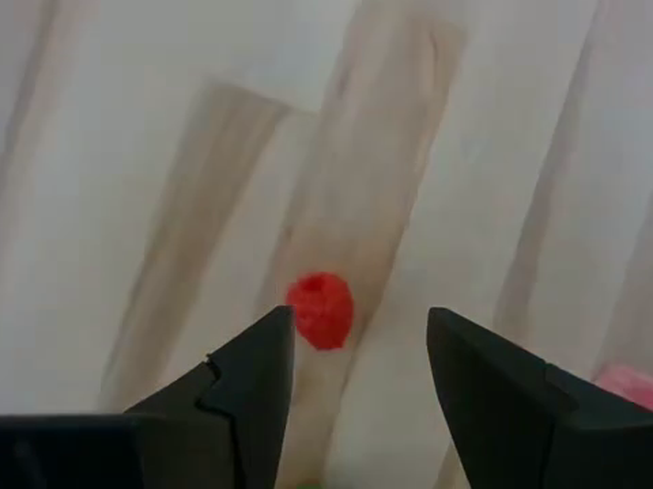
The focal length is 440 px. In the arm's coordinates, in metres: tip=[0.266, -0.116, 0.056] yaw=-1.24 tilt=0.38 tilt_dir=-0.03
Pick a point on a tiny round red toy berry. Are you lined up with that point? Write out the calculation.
Tiny round red toy berry: at (321, 310)
Where the gripper would land: (331, 302)
Gap right in the picture ~ -0.003 m
Gap up in the picture ~ -0.002 m
Picture right, in the arm's axes = (cos(yaw), sin(yaw)) = (cos(-1.24), sin(-1.24)) = (0.325, -0.946)
Picture up, in the arm's axes = (-sin(yaw), cos(yaw)) = (0.946, 0.325)
Move = gap right * picture right + gap up * picture up = -0.003 * (0.325, -0.946) + (-0.002) * (0.946, 0.325) = (-0.003, 0.002) m
New position = tip + move = (0.266, -0.116) + (-0.003, 0.002) = (0.263, -0.114) m
Length of the move = sqrt((-0.003)**2 + 0.002**2) = 0.004 m
Lined up (within 0.02 m)? 0.004 < 0.02, so yes
